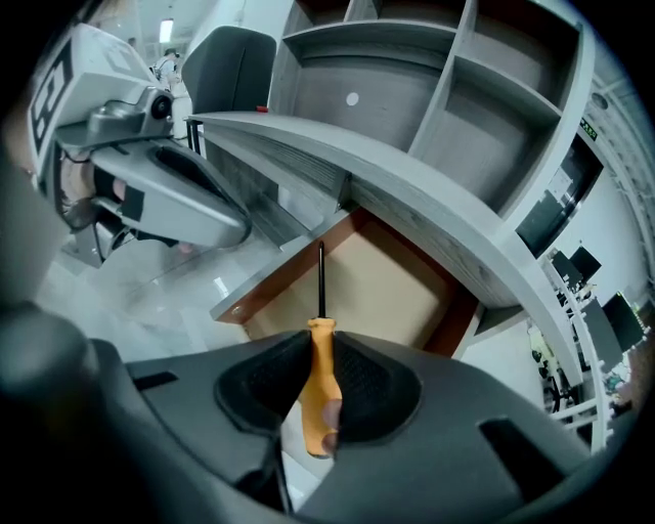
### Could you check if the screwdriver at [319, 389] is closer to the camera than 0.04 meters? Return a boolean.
False

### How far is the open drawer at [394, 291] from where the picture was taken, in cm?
19.1

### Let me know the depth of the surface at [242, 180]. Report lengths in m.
0.617

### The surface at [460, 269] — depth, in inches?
4.9

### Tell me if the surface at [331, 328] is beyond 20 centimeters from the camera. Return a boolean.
False

